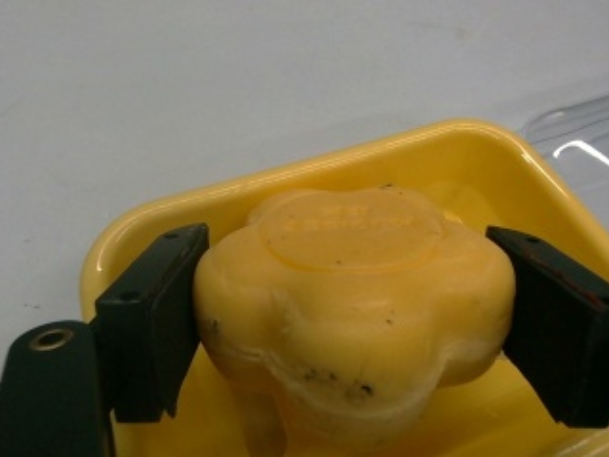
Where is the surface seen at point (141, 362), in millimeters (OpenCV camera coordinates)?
(-26, 21, 66)

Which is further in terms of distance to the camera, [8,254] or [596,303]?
[8,254]

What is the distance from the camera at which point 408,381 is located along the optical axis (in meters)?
0.062

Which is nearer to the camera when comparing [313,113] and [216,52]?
[313,113]

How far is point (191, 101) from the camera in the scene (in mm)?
180

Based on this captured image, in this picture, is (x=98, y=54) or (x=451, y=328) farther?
(x=98, y=54)

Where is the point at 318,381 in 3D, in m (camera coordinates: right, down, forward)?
(0.002, 0.023, 0.063)

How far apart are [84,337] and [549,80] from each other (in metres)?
0.218

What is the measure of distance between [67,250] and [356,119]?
0.401ft

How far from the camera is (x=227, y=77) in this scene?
0.621 ft

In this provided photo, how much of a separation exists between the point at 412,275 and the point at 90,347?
5.2cm

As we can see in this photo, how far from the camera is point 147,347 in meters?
0.065

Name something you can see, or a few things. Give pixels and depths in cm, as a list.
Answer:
- yellow flower-shaped block (353, 305): 6.5 cm

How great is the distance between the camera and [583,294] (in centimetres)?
6.7

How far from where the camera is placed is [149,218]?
105 mm

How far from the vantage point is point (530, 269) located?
0.252 feet

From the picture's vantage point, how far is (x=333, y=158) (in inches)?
4.58

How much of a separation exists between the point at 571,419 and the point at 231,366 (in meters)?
0.059
